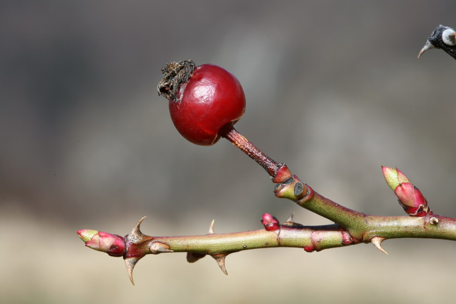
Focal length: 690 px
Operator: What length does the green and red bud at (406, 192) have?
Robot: 11 mm
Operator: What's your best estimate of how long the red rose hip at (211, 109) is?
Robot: 27 mm
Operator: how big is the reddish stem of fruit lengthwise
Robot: 11 mm
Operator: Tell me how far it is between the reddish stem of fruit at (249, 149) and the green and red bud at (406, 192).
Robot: 28 mm
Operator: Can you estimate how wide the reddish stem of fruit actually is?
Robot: 2 mm
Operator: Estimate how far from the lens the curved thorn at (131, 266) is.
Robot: 122 mm
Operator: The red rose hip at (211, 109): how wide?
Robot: 12 mm
